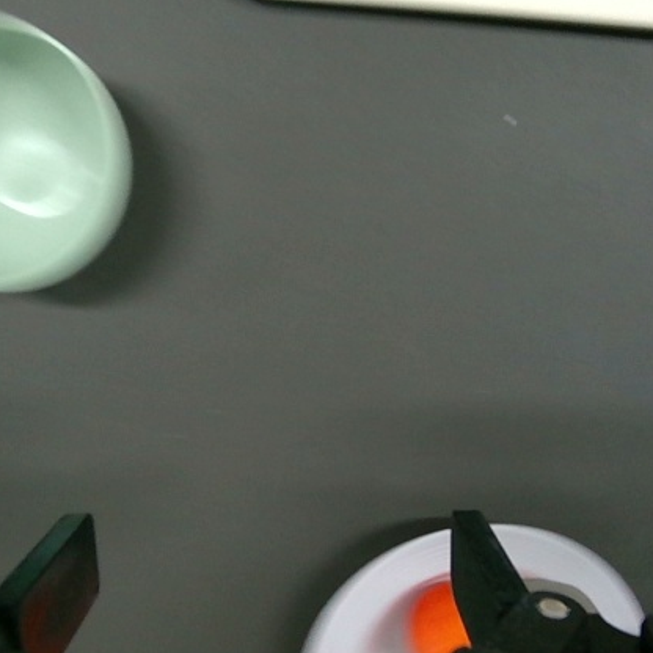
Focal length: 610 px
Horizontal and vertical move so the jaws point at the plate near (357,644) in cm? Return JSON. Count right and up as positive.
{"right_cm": 3.8, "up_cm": -16.3}
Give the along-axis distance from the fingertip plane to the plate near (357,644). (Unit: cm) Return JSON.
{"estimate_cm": 21.0}
